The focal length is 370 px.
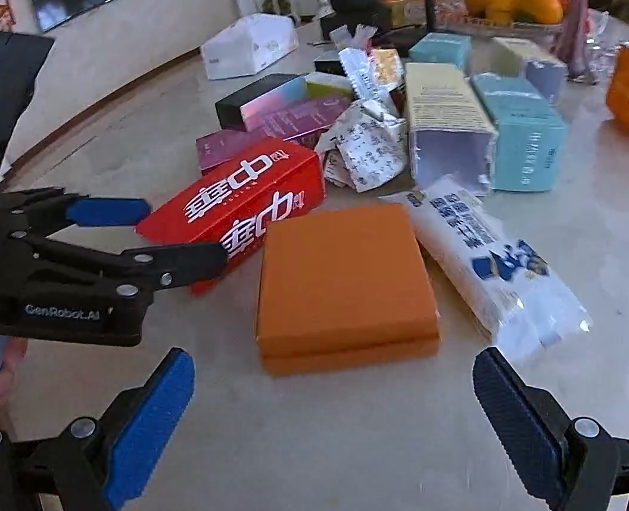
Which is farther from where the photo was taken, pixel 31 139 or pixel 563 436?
pixel 31 139

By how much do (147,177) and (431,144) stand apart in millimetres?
241

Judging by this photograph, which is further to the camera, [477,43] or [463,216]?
[477,43]

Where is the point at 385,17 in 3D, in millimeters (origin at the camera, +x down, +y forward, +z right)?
(-402, 514, 115)

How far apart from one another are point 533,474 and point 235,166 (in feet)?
0.646

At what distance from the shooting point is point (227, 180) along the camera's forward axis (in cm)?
19.1

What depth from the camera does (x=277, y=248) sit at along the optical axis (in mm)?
156

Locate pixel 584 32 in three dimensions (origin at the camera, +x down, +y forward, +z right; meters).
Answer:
(-0.267, 0.283, 0.317)

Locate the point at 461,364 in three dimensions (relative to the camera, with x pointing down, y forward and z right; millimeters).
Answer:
(44, 133, 58)

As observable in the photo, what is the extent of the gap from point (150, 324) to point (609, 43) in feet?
1.930

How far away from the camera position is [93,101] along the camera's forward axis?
2410 millimetres

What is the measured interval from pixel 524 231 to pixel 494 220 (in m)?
0.032

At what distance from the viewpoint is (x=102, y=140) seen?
0.409m

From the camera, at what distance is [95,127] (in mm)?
2262

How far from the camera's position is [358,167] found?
200 millimetres

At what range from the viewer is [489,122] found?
0.571ft

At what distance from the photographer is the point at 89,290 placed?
0.336ft

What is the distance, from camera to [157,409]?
8.4 centimetres

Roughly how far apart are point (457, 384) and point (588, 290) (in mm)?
85

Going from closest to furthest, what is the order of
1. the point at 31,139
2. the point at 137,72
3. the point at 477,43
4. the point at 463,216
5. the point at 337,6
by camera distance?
the point at 463,216 < the point at 477,43 < the point at 337,6 < the point at 31,139 < the point at 137,72

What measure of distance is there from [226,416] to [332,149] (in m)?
0.156

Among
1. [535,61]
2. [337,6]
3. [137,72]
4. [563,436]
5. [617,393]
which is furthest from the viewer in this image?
[137,72]

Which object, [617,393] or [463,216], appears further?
[463,216]
